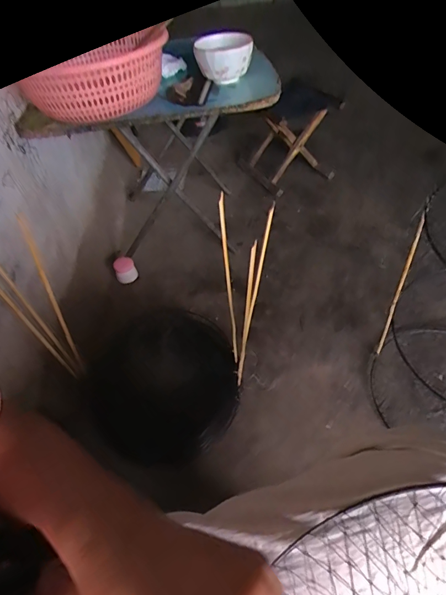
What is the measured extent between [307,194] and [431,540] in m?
1.312

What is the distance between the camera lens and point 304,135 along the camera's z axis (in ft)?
4.409

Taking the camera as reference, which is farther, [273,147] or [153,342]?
[273,147]

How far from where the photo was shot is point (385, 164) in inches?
59.05

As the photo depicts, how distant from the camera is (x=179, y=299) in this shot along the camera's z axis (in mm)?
1109

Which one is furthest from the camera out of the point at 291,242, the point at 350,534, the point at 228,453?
the point at 291,242

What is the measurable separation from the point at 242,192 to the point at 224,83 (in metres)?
0.555

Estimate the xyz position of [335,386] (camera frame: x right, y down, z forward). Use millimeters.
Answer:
(252, 200, 836)

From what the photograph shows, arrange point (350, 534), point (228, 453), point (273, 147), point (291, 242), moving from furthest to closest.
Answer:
1. point (273, 147)
2. point (291, 242)
3. point (228, 453)
4. point (350, 534)

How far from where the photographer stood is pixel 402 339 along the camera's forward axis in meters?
0.912

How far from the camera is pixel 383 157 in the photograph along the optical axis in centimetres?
153.3

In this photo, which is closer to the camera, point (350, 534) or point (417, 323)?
point (350, 534)

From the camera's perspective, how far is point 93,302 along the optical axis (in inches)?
41.99

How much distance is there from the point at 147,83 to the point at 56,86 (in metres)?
0.188

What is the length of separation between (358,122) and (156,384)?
146.3 centimetres

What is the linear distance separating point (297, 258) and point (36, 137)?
74.4 centimetres

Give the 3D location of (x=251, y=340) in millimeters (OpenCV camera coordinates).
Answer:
(68, 104, 898)

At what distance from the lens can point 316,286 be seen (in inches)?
40.89

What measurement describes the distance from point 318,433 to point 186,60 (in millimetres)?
989

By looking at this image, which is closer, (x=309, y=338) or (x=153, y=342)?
(x=153, y=342)

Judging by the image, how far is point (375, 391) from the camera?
0.820m

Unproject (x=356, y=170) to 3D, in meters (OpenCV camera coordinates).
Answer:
(0.540, -0.514, 1.507)

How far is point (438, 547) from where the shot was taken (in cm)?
28.1
